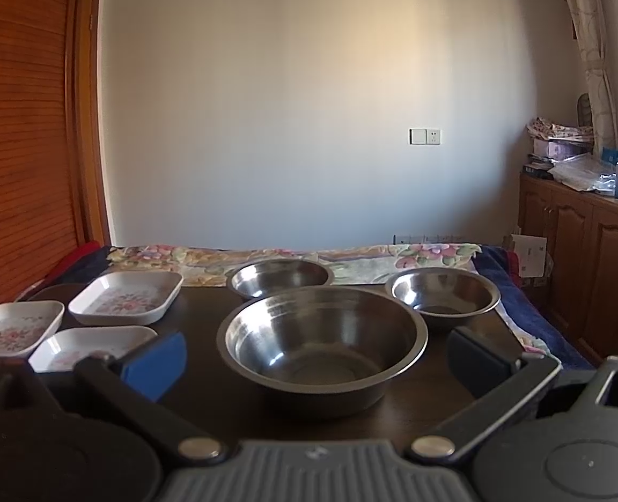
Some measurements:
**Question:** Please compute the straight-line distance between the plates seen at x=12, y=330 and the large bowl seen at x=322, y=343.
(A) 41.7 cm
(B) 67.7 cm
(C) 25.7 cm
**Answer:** A

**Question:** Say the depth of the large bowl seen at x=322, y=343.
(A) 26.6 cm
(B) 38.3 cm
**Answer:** B

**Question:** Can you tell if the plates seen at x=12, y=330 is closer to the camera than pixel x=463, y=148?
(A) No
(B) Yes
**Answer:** B

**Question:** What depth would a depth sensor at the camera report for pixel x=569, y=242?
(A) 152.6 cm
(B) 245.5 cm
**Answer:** A

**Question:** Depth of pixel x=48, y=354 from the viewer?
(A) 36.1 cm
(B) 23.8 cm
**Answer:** A

